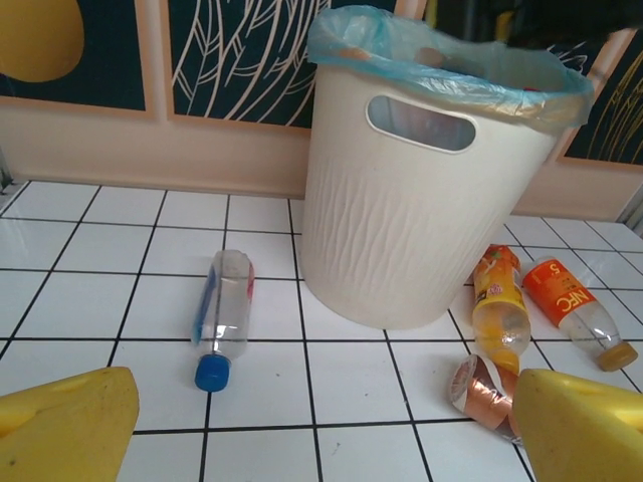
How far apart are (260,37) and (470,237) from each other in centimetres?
40.6

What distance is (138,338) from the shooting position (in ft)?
1.373

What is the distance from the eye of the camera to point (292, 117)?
64.0cm

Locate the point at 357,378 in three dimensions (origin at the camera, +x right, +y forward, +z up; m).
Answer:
(0.040, 0.425, -0.144)

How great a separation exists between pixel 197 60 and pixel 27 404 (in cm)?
59.0

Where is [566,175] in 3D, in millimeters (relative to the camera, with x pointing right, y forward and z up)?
(485, 775, 134)

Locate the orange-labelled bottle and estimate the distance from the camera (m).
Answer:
(575, 309), 0.500 m

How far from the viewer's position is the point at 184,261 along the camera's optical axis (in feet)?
1.711

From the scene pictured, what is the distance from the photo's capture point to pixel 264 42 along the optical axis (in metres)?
0.565

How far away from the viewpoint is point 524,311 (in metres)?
0.464

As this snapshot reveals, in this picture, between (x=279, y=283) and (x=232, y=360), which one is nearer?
(x=232, y=360)

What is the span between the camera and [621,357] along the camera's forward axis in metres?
0.464

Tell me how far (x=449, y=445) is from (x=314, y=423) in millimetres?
132

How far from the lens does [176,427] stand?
1.158 ft

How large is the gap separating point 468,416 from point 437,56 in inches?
16.54

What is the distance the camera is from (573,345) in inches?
20.22

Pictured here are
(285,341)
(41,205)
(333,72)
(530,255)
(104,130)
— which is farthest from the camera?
(530,255)

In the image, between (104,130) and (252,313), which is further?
(104,130)
